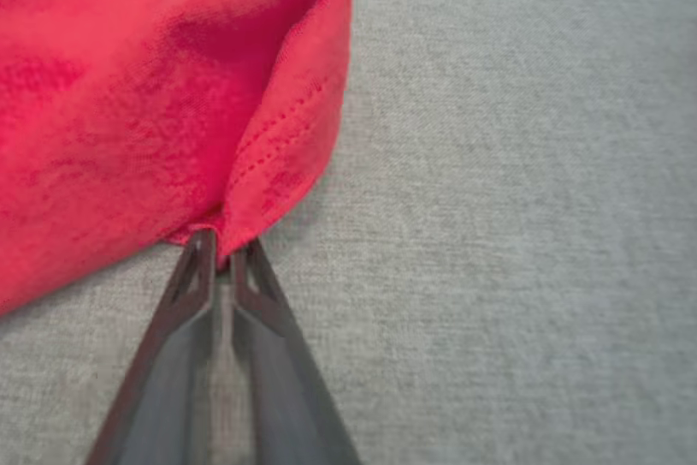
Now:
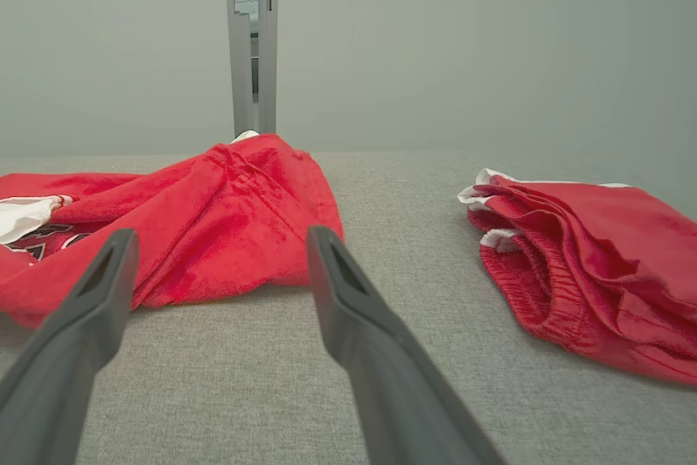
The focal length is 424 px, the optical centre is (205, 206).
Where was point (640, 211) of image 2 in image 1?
out of view
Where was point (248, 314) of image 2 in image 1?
hidden
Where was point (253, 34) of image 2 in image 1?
out of view
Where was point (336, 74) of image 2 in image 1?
out of view
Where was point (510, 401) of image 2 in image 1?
out of view
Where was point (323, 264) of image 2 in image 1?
on the gripper
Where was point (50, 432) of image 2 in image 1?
on the gripper
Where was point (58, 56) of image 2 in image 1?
out of view
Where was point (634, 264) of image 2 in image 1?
out of view
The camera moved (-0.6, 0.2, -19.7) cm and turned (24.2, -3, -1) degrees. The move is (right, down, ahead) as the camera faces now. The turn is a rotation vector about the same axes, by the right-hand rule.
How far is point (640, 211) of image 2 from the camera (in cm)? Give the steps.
Match in image 1: out of view, so can't triangulate
Depth by eye ≈ 28.0 cm
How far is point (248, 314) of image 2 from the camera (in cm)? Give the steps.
Match in image 1: hidden, so can't triangulate
Depth by eye ≈ 26.3 cm
